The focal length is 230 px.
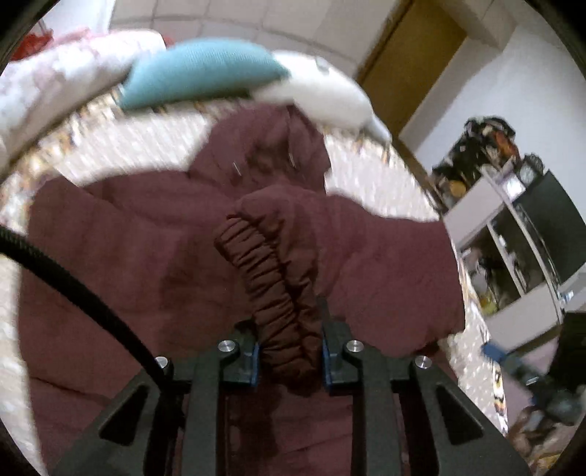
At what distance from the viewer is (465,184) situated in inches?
60.61

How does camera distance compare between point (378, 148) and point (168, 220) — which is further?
point (378, 148)

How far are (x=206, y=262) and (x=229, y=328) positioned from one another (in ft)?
0.205

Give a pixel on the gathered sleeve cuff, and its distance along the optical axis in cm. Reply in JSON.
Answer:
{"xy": [271, 278], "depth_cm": 11.2}

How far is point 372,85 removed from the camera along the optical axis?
6.563ft

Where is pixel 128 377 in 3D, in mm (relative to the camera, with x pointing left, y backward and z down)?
(119, -111, 97)

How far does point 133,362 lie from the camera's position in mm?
120

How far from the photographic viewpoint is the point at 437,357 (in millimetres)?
221

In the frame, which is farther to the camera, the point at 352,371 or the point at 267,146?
the point at 267,146

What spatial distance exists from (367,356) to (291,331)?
0.043 metres

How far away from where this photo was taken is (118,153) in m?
0.268

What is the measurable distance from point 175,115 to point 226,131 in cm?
21.4

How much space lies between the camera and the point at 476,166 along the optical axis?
1402mm

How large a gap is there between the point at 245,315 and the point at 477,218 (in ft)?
5.771

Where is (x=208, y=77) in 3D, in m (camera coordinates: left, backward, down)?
(0.192, -0.390, -0.389)

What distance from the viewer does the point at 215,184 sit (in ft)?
0.835

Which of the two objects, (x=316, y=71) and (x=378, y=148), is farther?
(x=378, y=148)

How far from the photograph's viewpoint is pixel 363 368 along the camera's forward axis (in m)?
0.066
